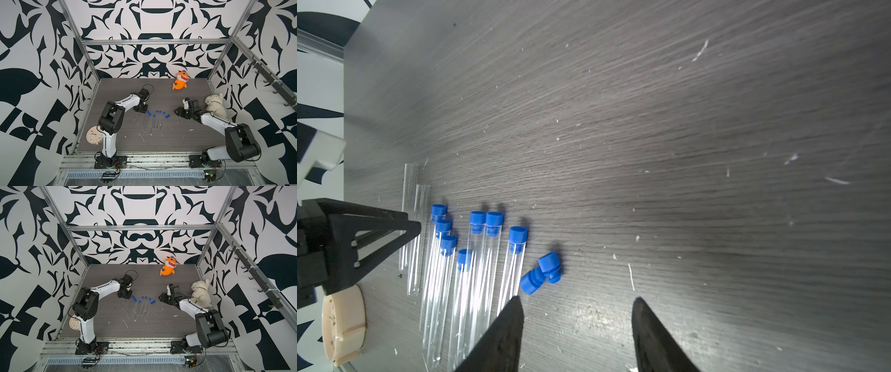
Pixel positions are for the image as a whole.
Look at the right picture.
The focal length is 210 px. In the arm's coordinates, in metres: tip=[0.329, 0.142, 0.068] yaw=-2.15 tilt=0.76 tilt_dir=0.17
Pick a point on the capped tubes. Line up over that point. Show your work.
Capped tubes: pixel (515, 260)
Where the gripper would land: (629, 272)
Offset right in the image ≈ -0.114 m
Offset up in the image ≈ -0.008 m (measured in the arm's xy plane; from this camera angle, the point appears above the landing spot)
Image right, in the arm's axes = (cos(yaw), sin(yaw)) = (cos(-2.15), sin(-2.15)) = (-0.547, -0.837)
Image up, in the arm's axes = (-sin(yaw), cos(yaw)) = (0.837, -0.547)
Move = offset right * image right + offset up * image up = -0.114 * (-0.547, -0.837) + (-0.008) * (0.837, -0.547) = (0.056, 0.100) m
Goal = tip + move = (0.329, 0.142) + (0.056, 0.100) = (0.385, 0.242) m
Length of the move = sqrt(0.056^2 + 0.100^2) = 0.115 m
Already lined up (within 0.02 m)? 0.115 >= 0.02, so no
